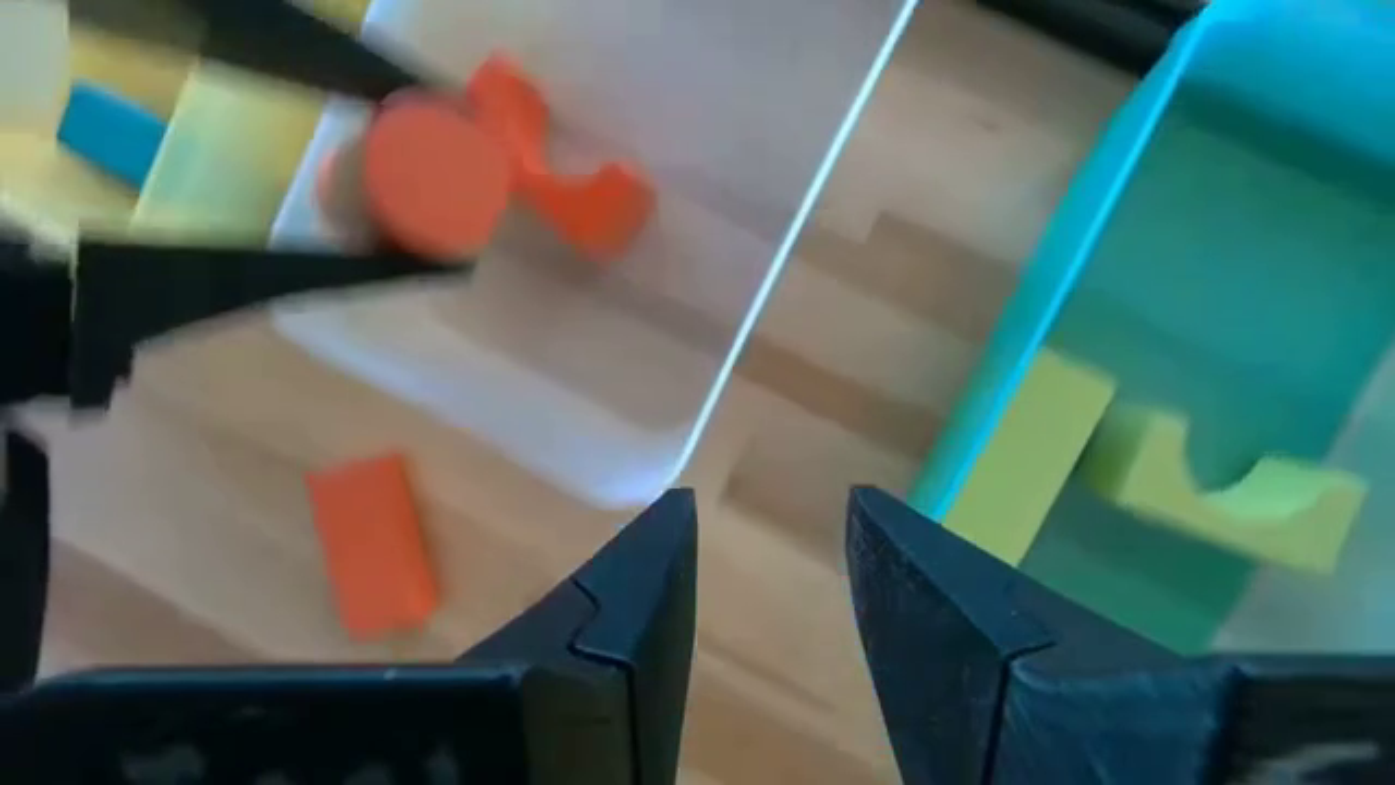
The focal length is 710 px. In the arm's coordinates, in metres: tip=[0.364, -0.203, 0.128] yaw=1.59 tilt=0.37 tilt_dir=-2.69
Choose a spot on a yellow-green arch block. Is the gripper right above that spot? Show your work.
Yellow-green arch block: pixel (1280, 515)
Spot straight below the gripper: (803, 439)
Error right in the image ≈ 0.137 m
Error up in the image ≈ -0.018 m
Image right, in the arm's axes = (cos(yaw), sin(yaw)) = (cos(1.59), sin(1.59)) = (-0.019, 1.000)
Image up, in the arm's axes = (-sin(yaw), cos(yaw)) = (-1.000, -0.019)
Move = error right × image right + error up × image up = 0.137 × (-0.019, 1.000) + (-0.018) × (-1.000, -0.019) = (0.015, 0.137) m
Goal = tip + move = (0.364, -0.203) + (0.015, 0.137) = (0.379, -0.066) m
Length of the move = √(0.015² + 0.137²) = 0.138 m
Lined up (within 0.02 m)? 0.138 ≥ 0.02, so no
